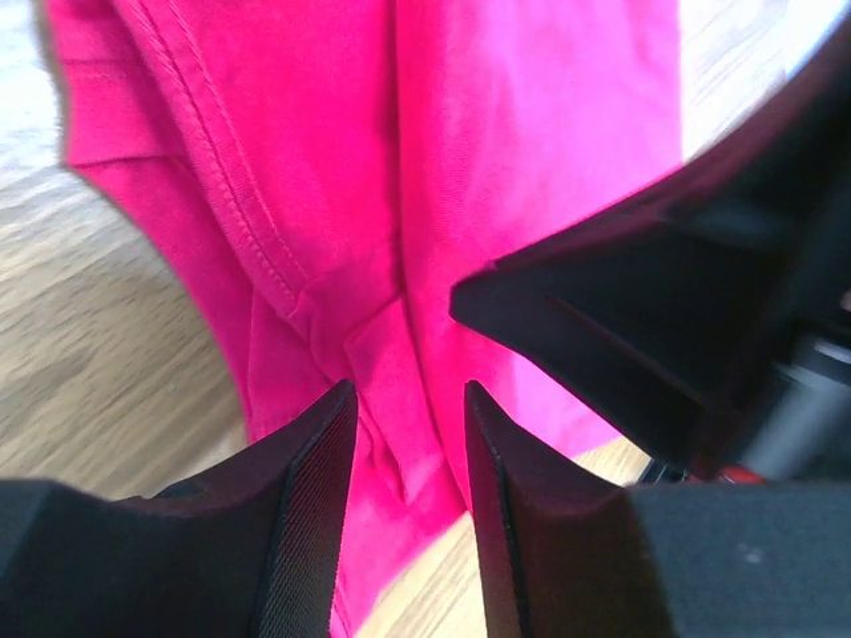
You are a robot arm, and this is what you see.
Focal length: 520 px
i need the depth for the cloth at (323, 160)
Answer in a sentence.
The camera sees the cloth at (323, 160) at a depth of 14.8 centimeters.
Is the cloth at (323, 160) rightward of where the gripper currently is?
No
